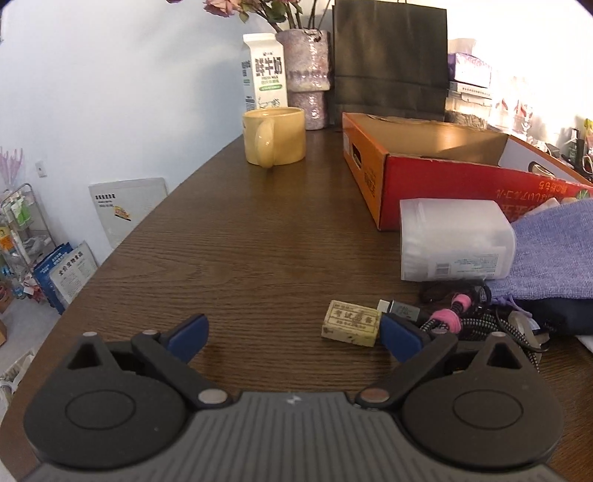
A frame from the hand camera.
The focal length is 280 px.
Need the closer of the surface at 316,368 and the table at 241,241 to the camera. The surface at 316,368
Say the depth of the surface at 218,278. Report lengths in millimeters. Approximately 202 mm
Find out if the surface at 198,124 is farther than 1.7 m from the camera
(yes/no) No
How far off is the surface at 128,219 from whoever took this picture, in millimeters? Approximately 965 mm
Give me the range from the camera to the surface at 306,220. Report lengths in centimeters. Approximately 26.6 cm
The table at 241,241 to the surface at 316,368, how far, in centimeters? Approximately 13.7 cm
